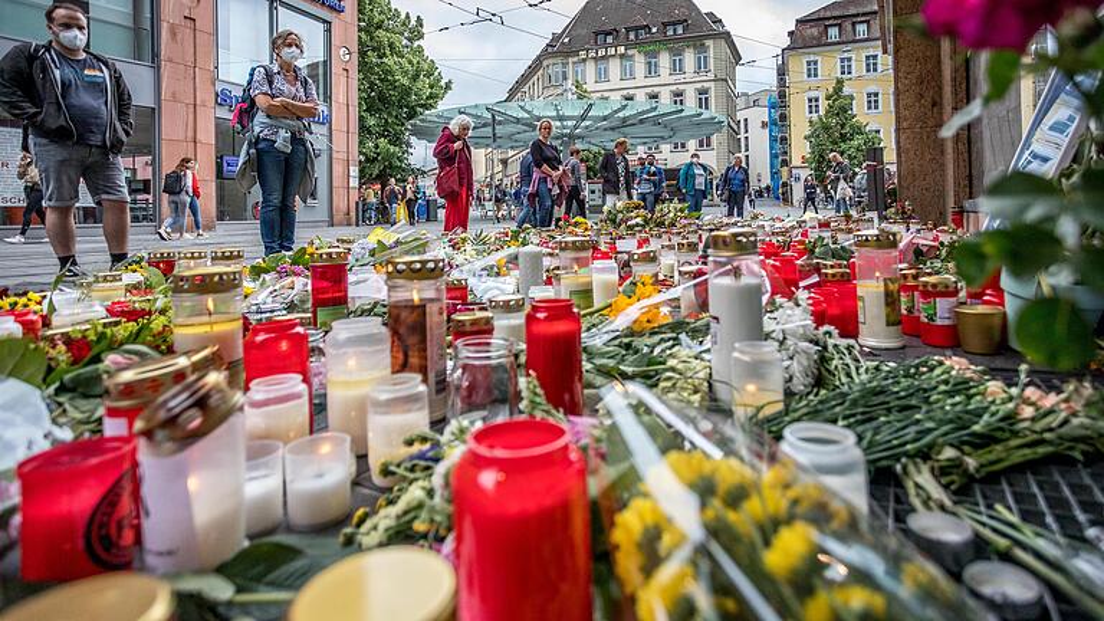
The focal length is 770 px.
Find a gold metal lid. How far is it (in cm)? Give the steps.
Position in the image: (189, 411)
Endpoints: (135, 434), (230, 388)
Span in pixels = √((230 - 135)² + (434 - 388)²) = 106 px
True span ≈ 6.9 cm
Distance = focal length × true span / span in pixels = 770 × 6.9 / 106 = 50.1 cm
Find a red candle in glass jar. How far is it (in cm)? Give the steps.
Position in the image: (78, 509)
Endpoints: (53, 580), (104, 437)
Span in pixels = √((104 - 53)² + (580 - 437)²) = 152 px
True span ≈ 10.0 cm
Distance = focal length × true span / span in pixels = 770 × 10.0 / 152 = 50.7 cm
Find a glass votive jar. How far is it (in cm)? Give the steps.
Position in the image: (193, 476)
Endpoints: (186, 571), (200, 375)
Span in pixels = √((200 - 186)² + (571 - 375)²) = 196 px
True span ≈ 13.2 cm
Distance = focal length × true span / span in pixels = 770 × 13.2 / 196 = 51.9 cm
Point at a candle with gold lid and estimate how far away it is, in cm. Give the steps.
Position in the image: (210, 315)
Endpoints: (196, 269), (232, 384)
Span in pixels = √((232 - 196)² + (384 - 269)²) = 121 px
True span ≈ 12.3 cm
Distance = focal length × true span / span in pixels = 770 × 12.3 / 121 = 78.3 cm
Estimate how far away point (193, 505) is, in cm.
52.3
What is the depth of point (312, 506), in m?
0.63
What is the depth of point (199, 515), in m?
0.53
